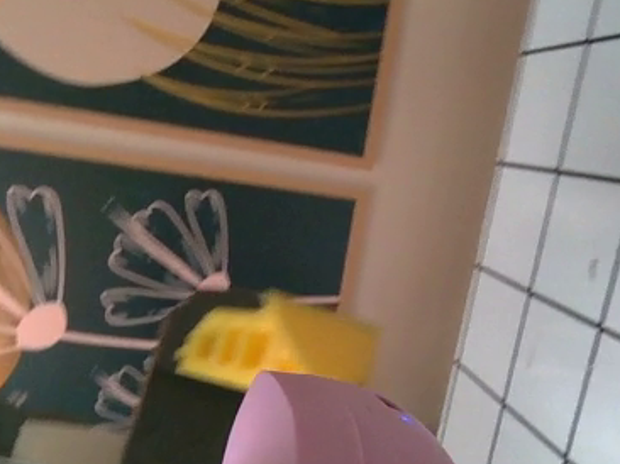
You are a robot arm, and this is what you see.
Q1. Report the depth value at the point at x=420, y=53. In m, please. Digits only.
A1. 0.691

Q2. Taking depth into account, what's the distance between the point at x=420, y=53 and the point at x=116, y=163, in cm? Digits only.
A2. 32.1

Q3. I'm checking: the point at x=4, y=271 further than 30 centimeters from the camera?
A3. yes

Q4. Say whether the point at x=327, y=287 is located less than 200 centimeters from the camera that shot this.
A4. yes

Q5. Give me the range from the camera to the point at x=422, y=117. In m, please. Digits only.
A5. 0.699

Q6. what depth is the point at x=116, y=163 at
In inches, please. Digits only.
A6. 25.9

